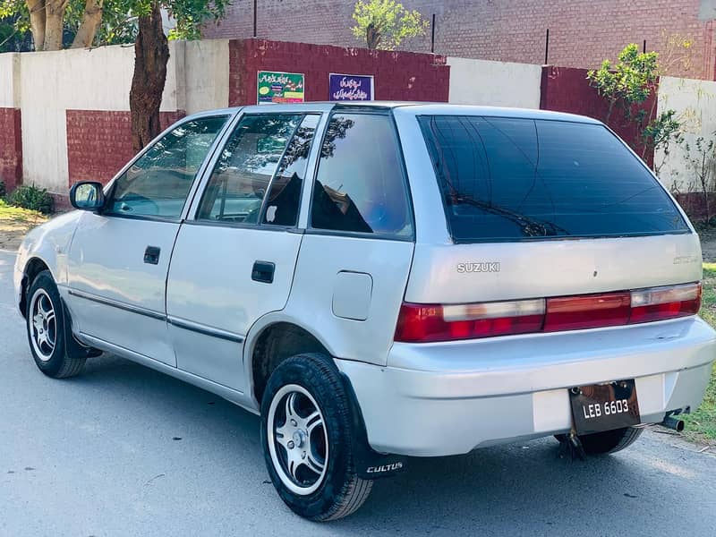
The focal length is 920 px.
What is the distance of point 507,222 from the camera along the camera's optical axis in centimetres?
374

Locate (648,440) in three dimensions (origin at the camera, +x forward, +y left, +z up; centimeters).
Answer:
(523, -165, -98)

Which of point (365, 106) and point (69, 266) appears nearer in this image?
point (365, 106)

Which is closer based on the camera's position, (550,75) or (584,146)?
(584,146)

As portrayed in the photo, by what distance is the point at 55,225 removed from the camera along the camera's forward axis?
596cm

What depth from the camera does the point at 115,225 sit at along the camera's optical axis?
5359 mm

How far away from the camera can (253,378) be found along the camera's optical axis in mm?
4375

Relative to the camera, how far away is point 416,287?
3.50 metres

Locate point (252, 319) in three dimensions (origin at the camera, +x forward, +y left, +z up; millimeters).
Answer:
(4219, 482, -232)

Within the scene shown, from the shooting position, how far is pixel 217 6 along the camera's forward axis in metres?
14.7

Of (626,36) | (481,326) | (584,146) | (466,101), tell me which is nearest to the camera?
(481,326)

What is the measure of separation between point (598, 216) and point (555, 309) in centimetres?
54

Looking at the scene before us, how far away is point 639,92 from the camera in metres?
16.2

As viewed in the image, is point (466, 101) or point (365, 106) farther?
point (466, 101)

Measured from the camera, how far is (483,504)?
13.9 feet

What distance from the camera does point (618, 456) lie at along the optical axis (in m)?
4.92

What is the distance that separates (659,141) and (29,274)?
12770mm

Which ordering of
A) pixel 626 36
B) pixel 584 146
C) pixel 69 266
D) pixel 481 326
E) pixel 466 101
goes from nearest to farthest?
pixel 481 326, pixel 584 146, pixel 69 266, pixel 466 101, pixel 626 36

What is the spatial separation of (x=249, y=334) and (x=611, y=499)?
6.13ft

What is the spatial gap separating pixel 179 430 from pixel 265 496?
1.07m

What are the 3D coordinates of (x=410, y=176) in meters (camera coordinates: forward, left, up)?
(3.72, -0.21, 0.37)

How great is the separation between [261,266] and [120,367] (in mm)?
2626

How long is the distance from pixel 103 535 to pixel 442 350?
1.63 m
